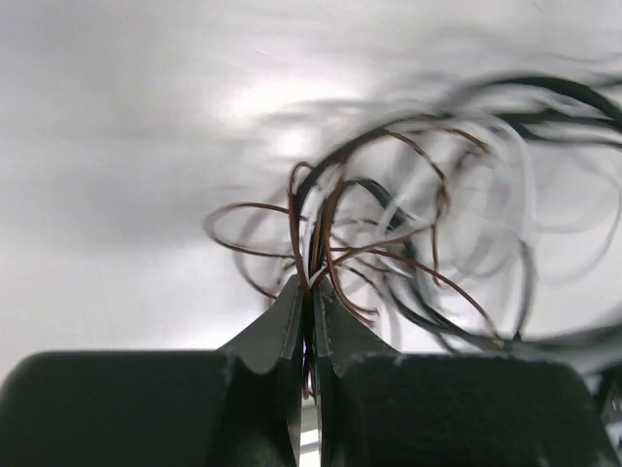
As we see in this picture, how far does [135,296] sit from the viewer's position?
191mm

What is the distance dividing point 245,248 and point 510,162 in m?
0.169

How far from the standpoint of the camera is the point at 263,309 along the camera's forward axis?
215 millimetres

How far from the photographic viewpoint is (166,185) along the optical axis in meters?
0.177

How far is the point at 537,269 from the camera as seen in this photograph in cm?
26.4

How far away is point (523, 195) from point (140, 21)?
0.761 feet

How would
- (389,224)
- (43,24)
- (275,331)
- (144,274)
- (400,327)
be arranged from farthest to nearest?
(400,327) → (389,224) → (144,274) → (43,24) → (275,331)

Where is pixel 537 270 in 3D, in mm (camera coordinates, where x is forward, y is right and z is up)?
(264, 173, -18)

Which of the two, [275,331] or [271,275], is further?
[271,275]

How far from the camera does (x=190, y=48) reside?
160mm

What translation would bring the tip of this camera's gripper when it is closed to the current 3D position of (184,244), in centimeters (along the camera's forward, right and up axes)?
(4.0, -5.4, 1.8)

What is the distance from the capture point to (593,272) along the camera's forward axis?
282 millimetres

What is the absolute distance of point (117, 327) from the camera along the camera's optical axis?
7.65 inches

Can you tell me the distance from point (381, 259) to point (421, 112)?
84 millimetres

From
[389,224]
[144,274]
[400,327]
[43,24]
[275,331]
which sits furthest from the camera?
[400,327]

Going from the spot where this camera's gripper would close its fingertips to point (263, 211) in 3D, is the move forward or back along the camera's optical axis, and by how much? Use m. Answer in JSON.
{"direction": "forward", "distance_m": 0.046}

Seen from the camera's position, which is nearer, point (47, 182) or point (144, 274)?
point (47, 182)

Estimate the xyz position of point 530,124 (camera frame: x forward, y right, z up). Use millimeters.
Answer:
(220, 141, 73)

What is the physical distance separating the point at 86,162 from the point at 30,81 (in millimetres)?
35

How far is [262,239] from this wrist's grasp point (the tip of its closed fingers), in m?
0.057

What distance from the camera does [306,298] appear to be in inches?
4.89

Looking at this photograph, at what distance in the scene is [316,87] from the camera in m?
0.180

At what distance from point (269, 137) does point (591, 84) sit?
8.03 inches

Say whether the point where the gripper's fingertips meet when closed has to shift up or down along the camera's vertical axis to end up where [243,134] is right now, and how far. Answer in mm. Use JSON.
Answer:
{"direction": "up", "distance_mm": 69}

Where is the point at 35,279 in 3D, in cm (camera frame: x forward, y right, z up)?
(17.5, -11.9, -1.5)

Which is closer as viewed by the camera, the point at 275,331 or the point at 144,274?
the point at 275,331

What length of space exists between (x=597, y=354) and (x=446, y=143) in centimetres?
26.4
